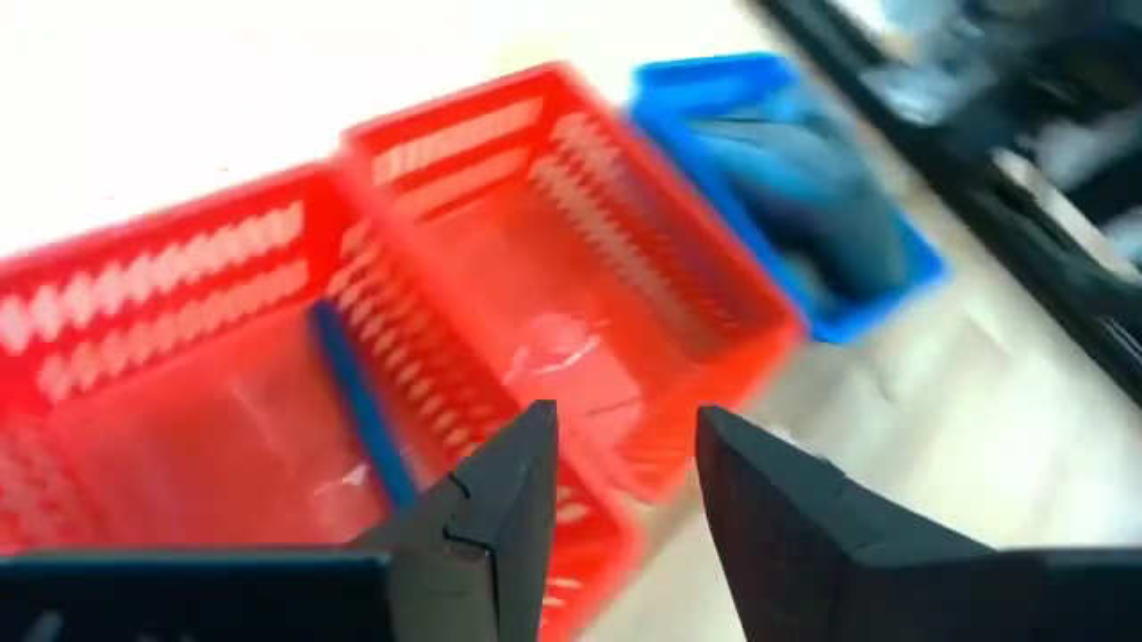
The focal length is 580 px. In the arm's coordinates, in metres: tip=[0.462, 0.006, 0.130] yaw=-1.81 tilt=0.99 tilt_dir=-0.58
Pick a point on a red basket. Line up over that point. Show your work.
Red basket: pixel (625, 312)
Where the gripper would land: (456, 541)
Error right in the picture ≈ 0.064 m
Error up in the picture ≈ 0.105 m
Picture right, in the arm's axes = (cos(yaw), sin(yaw)) = (cos(-1.81), sin(-1.81)) = (-0.237, -0.972)
Picture up, in the arm's axes = (-sin(yaw), cos(yaw)) = (0.972, -0.237)
Move = error right × picture right + error up × picture up = 0.064 × (-0.237, -0.972) + 0.105 × (0.972, -0.237) = (0.087, -0.087) m
Target = tip + move = (0.462, 0.006) + (0.087, -0.087) = (0.549, -0.081) m
Length of the move = √(0.087² + (-0.087)²) = 0.123 m
Lined up already (within 0.02 m)? 0.123 ≥ 0.02, so no
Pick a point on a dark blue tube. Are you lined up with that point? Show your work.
Dark blue tube: pixel (350, 377)
Where the gripper would land: (456, 541)
Error right in the picture ≈ -0.046 m
Error up in the picture ≈ 0.048 m
Picture right, in the arm's axes = (cos(yaw), sin(yaw)) = (cos(-1.81), sin(-1.81)) = (-0.237, -0.972)
Picture up, in the arm's axes = (-sin(yaw), cos(yaw)) = (0.972, -0.237)
Move = error right × picture right + error up × picture up = -0.046 × (-0.237, -0.972) + 0.048 × (0.972, -0.237) = (0.058, 0.033) m
Target = tip + move = (0.462, 0.006) + (0.058, 0.033) = (0.520, 0.039) m
Length of the move = √(0.058² + 0.033²) = 0.067 m
Lined up (within 0.02 m)? 0.067 ≥ 0.02, so no
